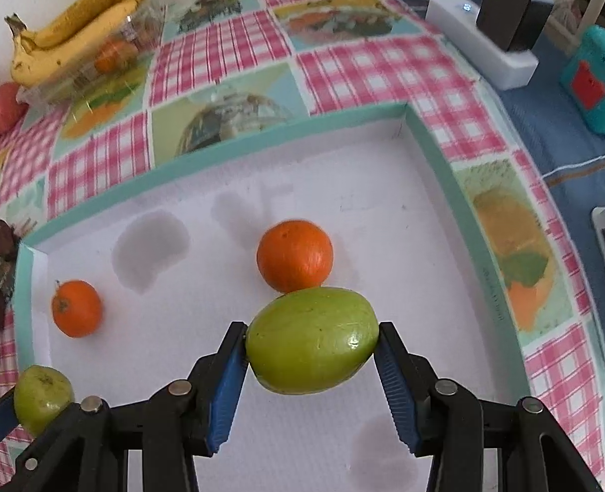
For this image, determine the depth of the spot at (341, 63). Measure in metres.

approx. 0.199 metres

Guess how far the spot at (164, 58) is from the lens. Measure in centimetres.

approx. 23.9 centimetres

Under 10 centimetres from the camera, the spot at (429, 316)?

no

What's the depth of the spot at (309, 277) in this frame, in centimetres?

approx. 13.4 centimetres

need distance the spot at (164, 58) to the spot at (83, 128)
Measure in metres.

approx. 0.104 metres

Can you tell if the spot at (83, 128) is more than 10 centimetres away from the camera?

yes

